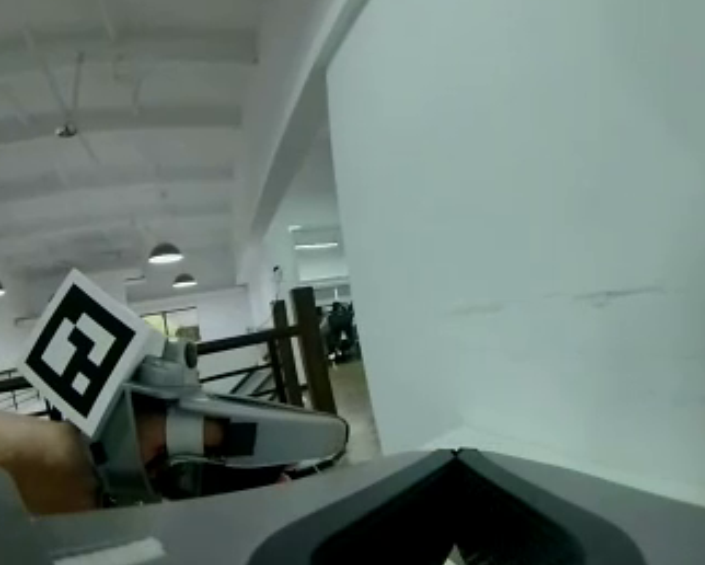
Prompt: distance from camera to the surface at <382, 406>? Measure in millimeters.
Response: 1163 mm

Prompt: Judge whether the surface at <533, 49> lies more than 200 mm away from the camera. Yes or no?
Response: Yes

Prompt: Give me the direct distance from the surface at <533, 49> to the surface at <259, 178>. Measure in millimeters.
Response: 2624 mm

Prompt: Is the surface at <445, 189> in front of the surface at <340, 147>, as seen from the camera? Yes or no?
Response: Yes

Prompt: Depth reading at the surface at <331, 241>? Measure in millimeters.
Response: 4339 mm

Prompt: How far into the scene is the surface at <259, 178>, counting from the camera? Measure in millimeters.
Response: 2790 mm

